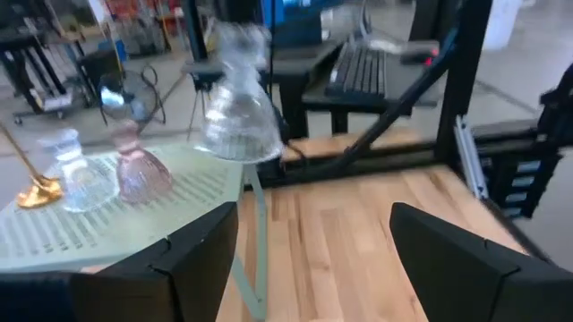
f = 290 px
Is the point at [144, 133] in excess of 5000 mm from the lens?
no
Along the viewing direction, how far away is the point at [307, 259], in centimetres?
44.8 cm
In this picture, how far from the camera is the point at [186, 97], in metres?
3.644 m
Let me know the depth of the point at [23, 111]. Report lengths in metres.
3.790 m
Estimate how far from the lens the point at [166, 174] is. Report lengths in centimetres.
38.8 cm
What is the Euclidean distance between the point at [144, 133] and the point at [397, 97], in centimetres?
279.1 cm
